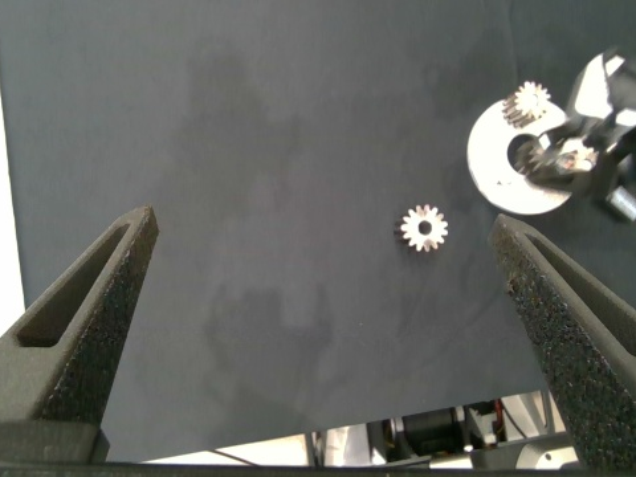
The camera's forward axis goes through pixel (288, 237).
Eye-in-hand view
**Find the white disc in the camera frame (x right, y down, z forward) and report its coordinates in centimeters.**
(27.6, -4.5, 49.9)

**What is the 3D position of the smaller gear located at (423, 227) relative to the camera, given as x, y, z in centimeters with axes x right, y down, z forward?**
(14.7, -1.2, 46.9)

